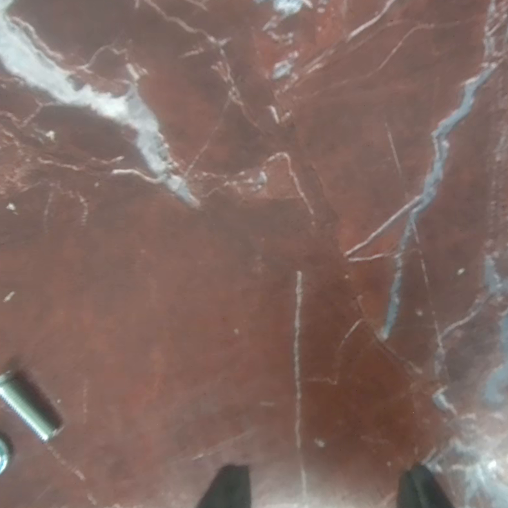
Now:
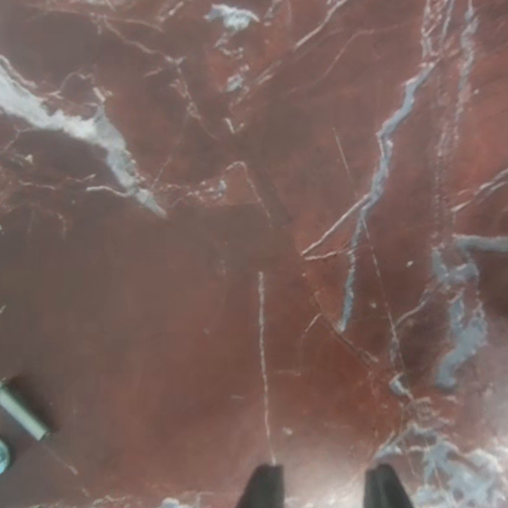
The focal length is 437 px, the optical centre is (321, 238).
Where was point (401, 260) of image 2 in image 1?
[451, 267]
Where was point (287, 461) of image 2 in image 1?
[317, 475]
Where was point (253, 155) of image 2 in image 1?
[297, 146]
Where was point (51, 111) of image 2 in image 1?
[78, 86]
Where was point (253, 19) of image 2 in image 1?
[305, 3]
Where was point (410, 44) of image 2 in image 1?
[472, 42]
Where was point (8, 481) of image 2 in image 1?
[5, 484]
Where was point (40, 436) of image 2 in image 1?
[45, 437]
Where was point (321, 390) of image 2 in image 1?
[358, 400]
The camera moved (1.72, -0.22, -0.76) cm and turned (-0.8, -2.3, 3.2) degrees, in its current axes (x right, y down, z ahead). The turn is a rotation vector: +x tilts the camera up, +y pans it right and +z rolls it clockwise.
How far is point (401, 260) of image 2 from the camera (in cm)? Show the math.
In image 1: (451, 267)
Lens distortion: small
Corrected for the turn = (451, 267) rotated by (0.8, 2.3, -3.2) degrees = (471, 253)
Parallax in x = 471 - 401 = 70 px
Pixels from centre = 471 - 321 = 150 px
Depth = (focal length * move right - pixels from centre * move ahead) / parallax = (437 * 1.72 - 150 * (-0.76)) / 70 = (751.64 - (-114)) / 70 = 865.64 / 70 = 12.4 cm
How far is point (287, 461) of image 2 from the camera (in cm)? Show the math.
In image 1: (317, 475)
Lens distortion: small, but non-square pixels can throw off triangulation
Depth ~ 12.8 cm
